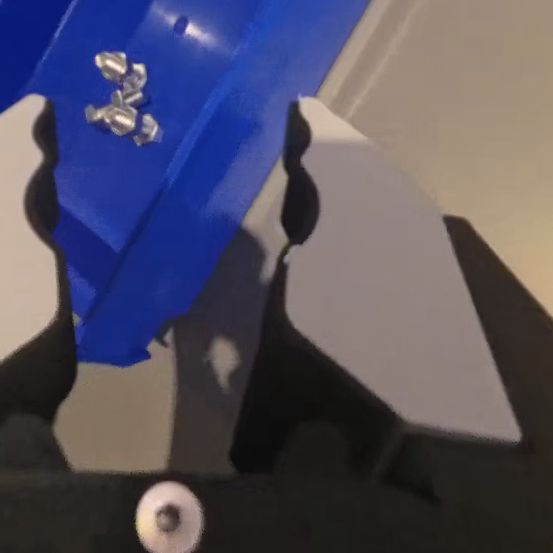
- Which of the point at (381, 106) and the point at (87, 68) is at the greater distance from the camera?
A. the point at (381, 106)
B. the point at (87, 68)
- B
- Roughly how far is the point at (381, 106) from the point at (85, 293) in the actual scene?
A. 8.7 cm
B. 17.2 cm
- B
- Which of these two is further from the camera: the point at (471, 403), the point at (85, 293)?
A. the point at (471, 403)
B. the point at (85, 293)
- B
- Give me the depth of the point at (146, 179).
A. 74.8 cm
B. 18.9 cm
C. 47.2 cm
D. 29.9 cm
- D
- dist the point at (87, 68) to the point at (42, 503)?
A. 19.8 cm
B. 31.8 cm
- B
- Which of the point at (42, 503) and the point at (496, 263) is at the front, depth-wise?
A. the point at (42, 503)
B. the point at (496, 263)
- A
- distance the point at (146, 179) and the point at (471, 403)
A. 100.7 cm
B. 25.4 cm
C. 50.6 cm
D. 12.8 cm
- B
